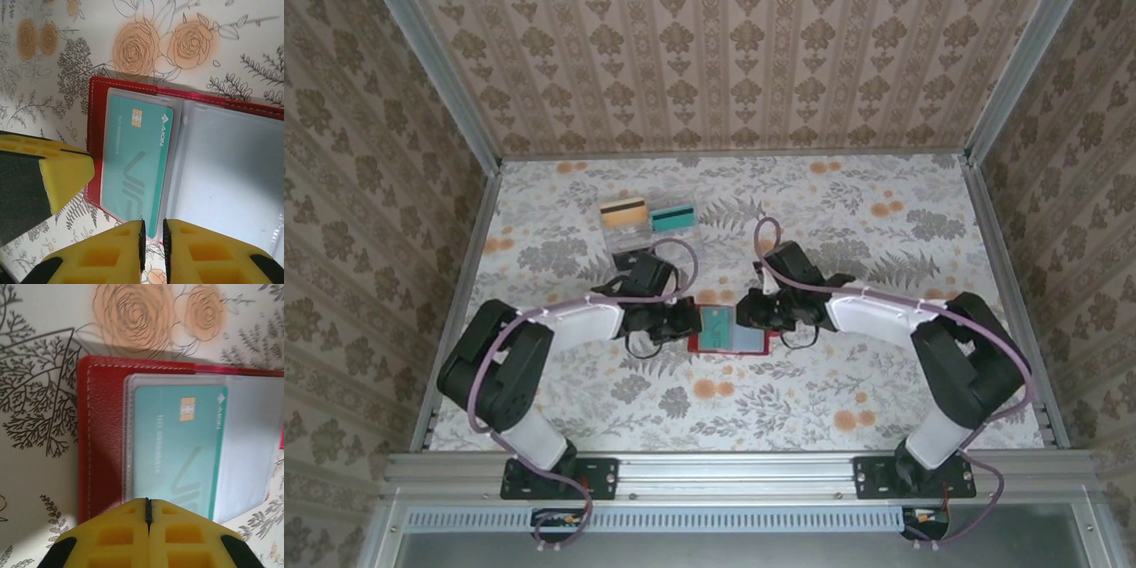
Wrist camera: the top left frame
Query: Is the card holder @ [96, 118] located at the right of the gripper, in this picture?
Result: no
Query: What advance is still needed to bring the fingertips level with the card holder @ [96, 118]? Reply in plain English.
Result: The along-axis distance from the fingertips to the card holder @ [96, 118] works out to 10.3 centimeters.
